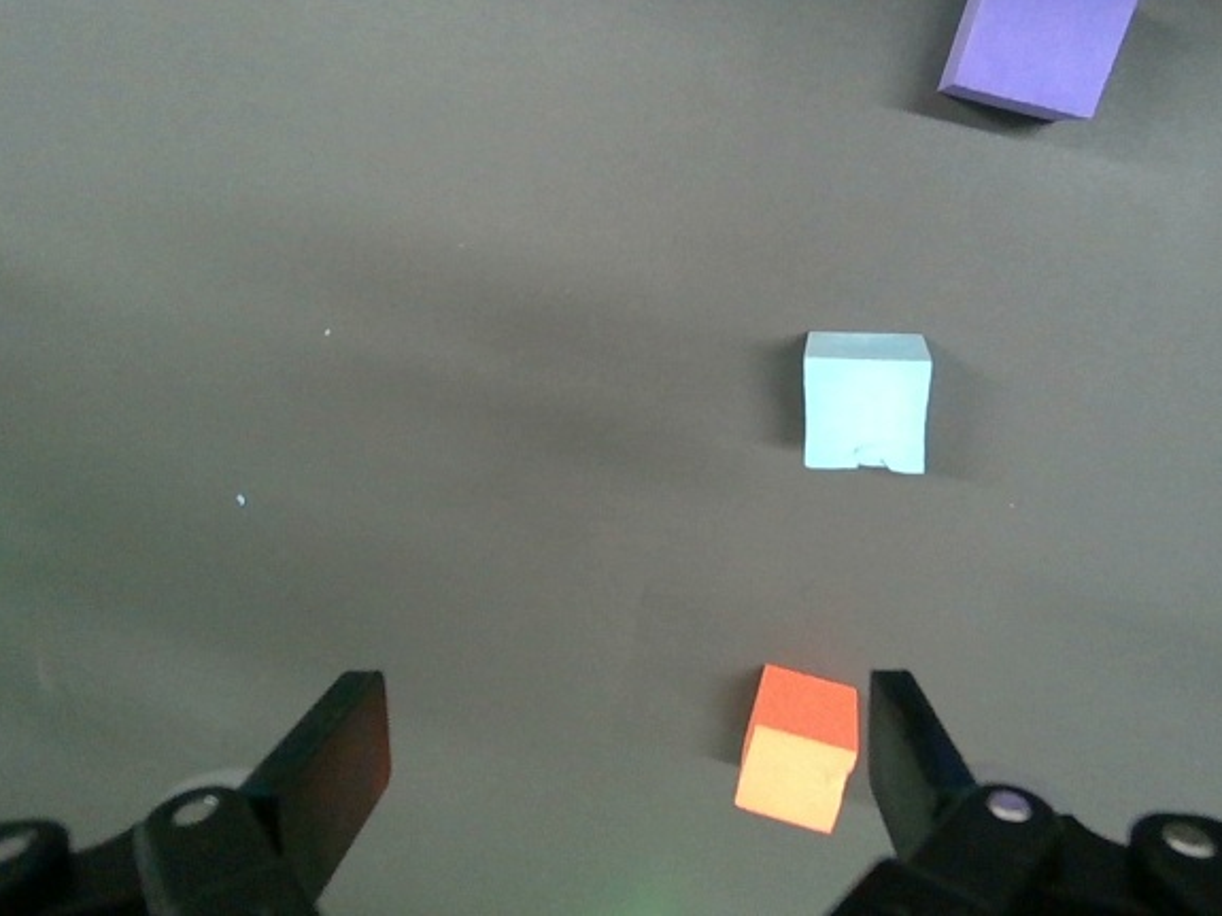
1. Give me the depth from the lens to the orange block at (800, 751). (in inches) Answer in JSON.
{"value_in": 18.6}
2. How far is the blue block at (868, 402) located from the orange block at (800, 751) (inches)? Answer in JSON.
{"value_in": 8.3}
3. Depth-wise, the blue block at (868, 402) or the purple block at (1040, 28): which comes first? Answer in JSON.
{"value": "purple block"}
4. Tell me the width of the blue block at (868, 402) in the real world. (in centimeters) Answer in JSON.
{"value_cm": 6.1}
